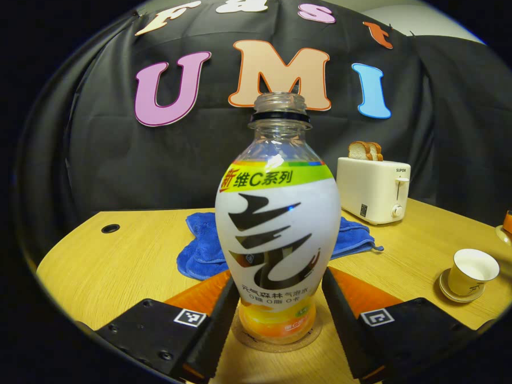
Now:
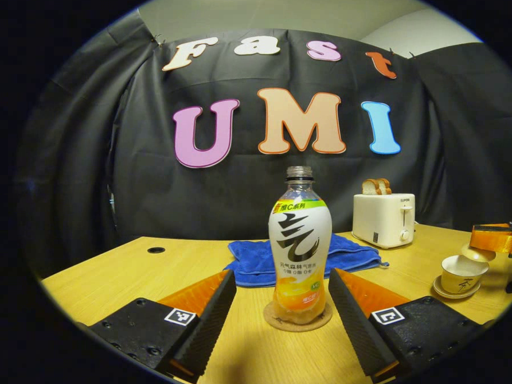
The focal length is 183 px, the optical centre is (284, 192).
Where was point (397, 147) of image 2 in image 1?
[387, 113]
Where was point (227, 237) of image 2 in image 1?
[190, 205]
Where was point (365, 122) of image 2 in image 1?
[354, 83]
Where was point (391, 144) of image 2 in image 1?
[381, 109]
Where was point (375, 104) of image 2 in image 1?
[367, 67]
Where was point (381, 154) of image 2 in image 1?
[369, 117]
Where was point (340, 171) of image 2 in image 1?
[322, 130]
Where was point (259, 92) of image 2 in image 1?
[235, 44]
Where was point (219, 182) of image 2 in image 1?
[182, 140]
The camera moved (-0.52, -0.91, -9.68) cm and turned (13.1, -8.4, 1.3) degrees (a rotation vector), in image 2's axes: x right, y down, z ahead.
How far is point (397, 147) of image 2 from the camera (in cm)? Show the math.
Same point in image 1: (387, 113)
Lens distortion: too large to triangulate
Depth ≈ 76.8 cm
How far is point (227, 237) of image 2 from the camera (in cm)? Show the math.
Same point in image 1: (190, 205)
Lens distortion: too large to triangulate
Depth ≈ 68.9 cm
